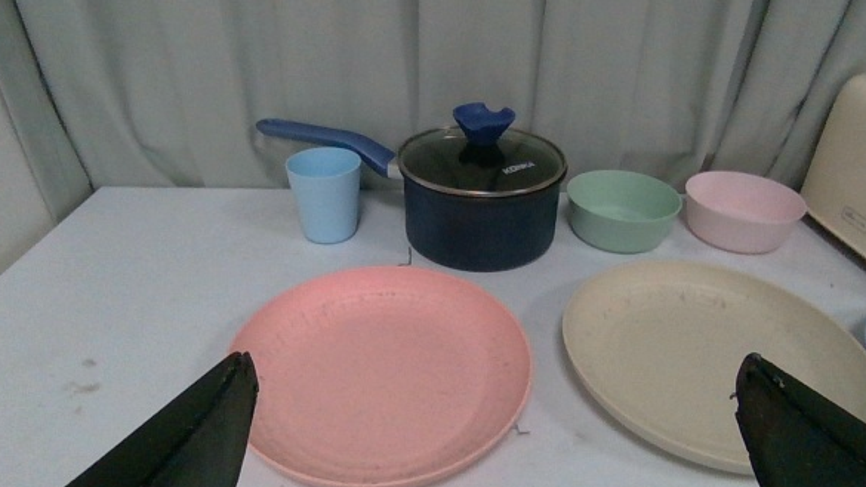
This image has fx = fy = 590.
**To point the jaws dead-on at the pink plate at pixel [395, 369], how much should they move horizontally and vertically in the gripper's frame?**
3.5 centimetres left and 25.2 centimetres down

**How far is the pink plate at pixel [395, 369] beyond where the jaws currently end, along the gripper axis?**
about 26.8 centimetres

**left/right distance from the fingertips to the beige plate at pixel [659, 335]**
18.2 centimetres right

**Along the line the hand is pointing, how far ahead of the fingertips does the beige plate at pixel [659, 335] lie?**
about 30.4 centimetres

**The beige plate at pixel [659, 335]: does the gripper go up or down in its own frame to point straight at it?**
down

